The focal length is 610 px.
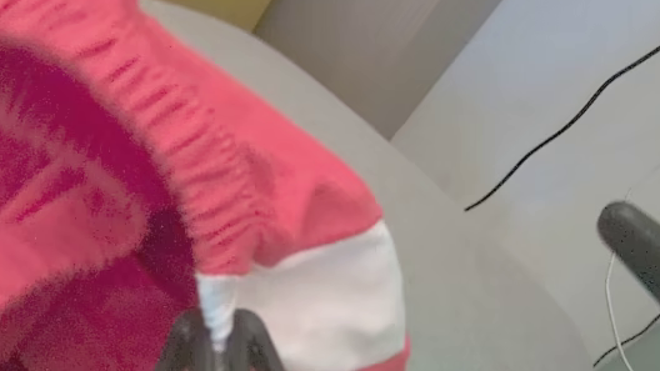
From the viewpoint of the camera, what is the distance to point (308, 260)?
0.429ft

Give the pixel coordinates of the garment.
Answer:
[65, 215]

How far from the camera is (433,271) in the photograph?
444 millimetres

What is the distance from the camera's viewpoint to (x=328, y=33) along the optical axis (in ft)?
2.855

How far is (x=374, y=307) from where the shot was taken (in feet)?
0.450

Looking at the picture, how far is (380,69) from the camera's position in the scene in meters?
0.866
